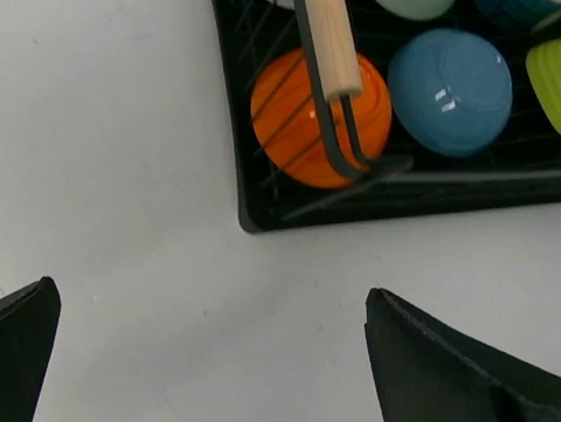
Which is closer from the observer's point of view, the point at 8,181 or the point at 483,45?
the point at 8,181

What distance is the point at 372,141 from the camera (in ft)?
1.35

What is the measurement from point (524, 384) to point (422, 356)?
2.4 centimetres

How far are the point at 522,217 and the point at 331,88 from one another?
1.316ft

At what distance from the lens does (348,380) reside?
47.2 cm

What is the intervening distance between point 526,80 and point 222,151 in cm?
31.9

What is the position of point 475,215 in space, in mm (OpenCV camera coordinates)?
(195, 5, 559)

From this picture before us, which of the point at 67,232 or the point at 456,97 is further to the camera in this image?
the point at 456,97

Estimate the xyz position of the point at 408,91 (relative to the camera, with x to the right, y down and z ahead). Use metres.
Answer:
(0.106, -0.099, 0.462)

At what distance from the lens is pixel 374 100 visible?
1.340ft

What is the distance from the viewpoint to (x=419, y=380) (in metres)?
0.11

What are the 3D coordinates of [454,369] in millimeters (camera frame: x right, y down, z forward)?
(29, 27, 91)

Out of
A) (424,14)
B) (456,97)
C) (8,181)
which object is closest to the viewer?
(8,181)

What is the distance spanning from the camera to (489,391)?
0.08m

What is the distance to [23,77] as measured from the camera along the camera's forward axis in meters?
0.43

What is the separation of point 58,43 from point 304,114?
0.738ft

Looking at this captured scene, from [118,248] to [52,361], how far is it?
100mm

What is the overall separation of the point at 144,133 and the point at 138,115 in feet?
0.06

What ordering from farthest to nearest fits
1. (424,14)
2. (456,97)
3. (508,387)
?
(424,14) → (456,97) → (508,387)

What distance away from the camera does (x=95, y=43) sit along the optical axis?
458mm

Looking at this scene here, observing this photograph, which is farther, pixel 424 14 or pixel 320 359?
pixel 424 14

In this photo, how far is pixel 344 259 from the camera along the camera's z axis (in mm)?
496

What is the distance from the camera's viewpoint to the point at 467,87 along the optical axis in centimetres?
45.7
